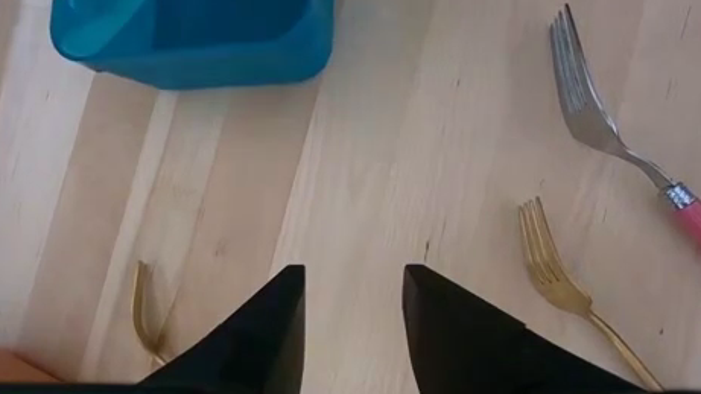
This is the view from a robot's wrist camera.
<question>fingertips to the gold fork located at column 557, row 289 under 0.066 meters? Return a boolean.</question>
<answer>false</answer>
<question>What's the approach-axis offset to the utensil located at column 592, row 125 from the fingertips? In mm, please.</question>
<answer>118 millimeters</answer>
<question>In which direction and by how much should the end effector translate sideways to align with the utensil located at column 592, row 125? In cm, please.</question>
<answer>11.5 centimeters right</answer>
